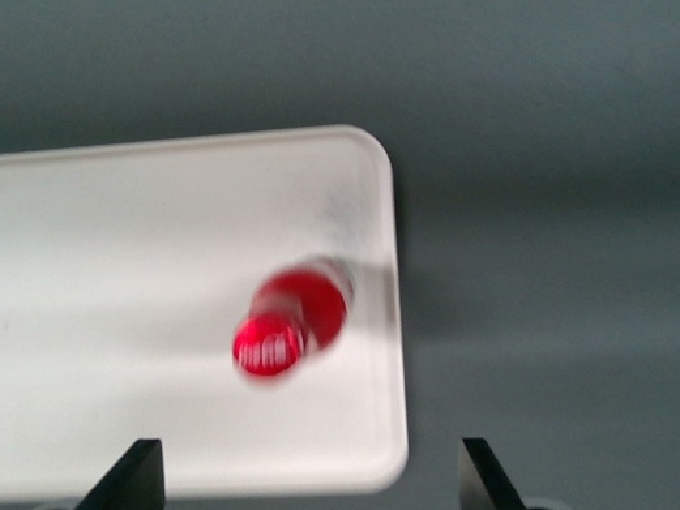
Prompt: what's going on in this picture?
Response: a small bottle with a red cap sits on a pale tray on a dark grey surface, with two black gripper fingers at the bottom edge.

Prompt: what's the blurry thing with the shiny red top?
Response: a small bottle

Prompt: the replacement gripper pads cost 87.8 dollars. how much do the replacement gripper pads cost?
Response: 87.8 dollars

Prompt: Any idea how far the spot at pixel (389, 287) is from the coke bottle located at (290, 321)? [centimetres] Leave out the unit.
Response: 17.6

Prompt: Can you estimate how far the spot at pixel (68, 445) is from the spot at pixel (388, 403)? [centimetres] Leave out the unit.
Response: 25.7

Prompt: Along the viewing direction, how far away is the coke bottle located at (290, 321)? [centimetres] Leave out the unit.
Response: 20.2

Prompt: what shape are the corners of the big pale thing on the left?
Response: they're rounded.

Prompt: What's the camera depth reading for the spot at pixel (162, 421)? [centimetres] Leave out the unit.
Response: 38.6

